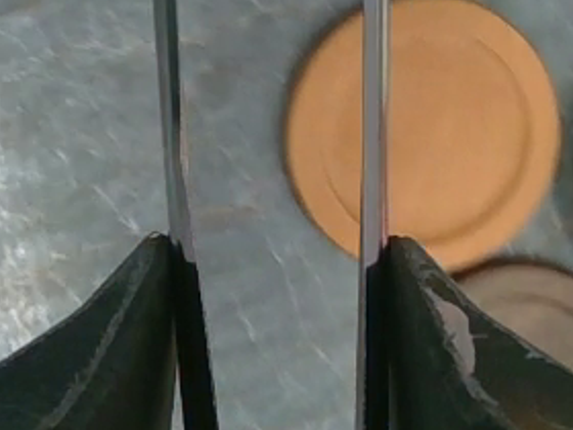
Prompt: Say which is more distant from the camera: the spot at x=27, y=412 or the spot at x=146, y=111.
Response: The spot at x=146, y=111.

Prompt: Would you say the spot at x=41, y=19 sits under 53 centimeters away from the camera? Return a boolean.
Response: True

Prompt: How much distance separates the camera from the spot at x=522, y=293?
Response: 29.5 centimeters.

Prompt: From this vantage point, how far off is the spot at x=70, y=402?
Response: 8.4 centimeters.

